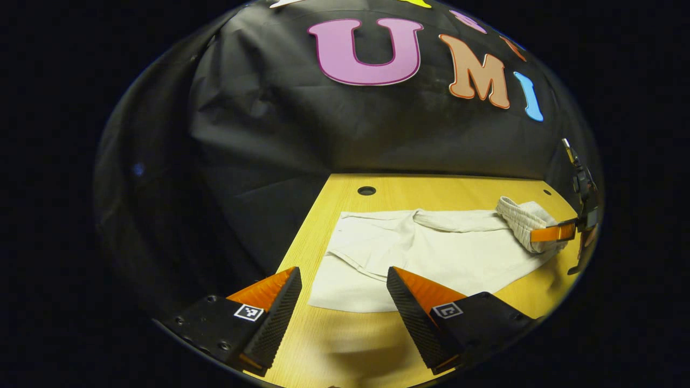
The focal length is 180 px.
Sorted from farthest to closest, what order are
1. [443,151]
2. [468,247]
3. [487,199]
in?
[443,151], [487,199], [468,247]

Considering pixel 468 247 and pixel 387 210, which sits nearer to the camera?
pixel 468 247

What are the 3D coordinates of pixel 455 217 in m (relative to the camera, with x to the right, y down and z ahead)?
(0.251, 0.052, 0.331)

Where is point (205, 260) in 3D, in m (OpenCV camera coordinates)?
(-0.491, 0.250, 0.418)

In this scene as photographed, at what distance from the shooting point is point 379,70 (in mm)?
327

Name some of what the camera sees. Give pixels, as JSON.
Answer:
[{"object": "yellow wooden table", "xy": [345, 345]}]

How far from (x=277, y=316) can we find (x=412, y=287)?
92 millimetres

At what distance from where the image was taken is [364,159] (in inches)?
21.24

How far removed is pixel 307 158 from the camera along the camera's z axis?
0.538m

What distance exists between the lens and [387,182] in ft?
1.741

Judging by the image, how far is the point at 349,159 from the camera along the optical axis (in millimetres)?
543

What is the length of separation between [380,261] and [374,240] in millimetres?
58

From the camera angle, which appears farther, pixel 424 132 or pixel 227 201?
pixel 227 201

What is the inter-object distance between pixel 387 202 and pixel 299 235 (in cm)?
23.5

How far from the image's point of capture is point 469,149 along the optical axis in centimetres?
46.4

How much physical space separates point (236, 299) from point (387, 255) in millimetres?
243

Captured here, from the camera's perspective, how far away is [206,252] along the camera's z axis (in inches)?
17.11

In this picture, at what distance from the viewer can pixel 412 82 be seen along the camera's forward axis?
1.122 ft
